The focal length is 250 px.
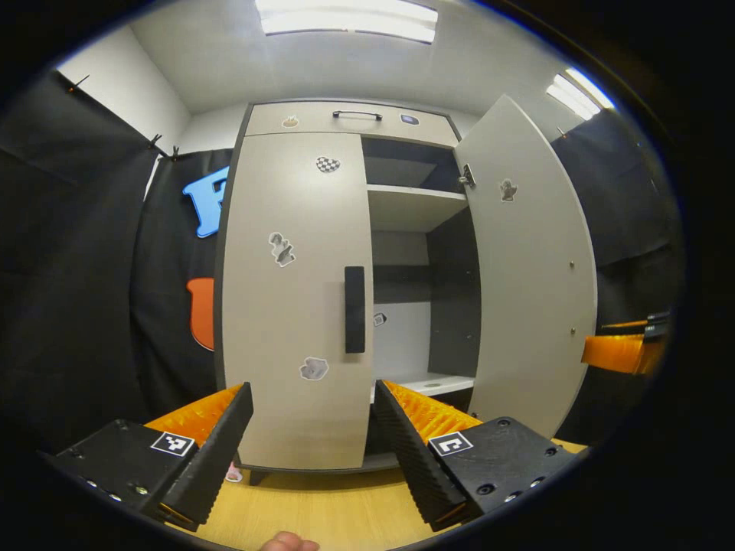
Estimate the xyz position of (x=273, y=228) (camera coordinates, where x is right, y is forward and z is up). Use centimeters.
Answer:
(-14.2, 35.1, 8.4)

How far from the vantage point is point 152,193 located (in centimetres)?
64.8

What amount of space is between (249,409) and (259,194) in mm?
356

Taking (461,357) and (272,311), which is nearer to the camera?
(272,311)

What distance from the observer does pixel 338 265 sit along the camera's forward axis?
0.37 metres

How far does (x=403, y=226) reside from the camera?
2.027ft

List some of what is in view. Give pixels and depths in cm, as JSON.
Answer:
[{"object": "shoe cabinet", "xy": [307, 122], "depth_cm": 40.0}]

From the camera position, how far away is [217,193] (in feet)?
2.50

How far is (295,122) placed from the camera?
15.55 inches

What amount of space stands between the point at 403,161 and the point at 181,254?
2.651ft

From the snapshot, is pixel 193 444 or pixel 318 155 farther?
pixel 318 155

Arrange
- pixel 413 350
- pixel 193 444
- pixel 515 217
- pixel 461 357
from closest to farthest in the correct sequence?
pixel 193 444
pixel 515 217
pixel 461 357
pixel 413 350

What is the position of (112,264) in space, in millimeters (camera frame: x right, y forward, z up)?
(-805, 462, 49)

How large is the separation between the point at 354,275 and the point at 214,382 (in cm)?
74.1

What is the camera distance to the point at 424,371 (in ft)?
2.16

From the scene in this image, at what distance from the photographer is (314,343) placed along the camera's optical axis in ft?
1.12

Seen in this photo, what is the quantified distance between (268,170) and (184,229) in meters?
0.61

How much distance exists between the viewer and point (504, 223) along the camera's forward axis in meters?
0.36
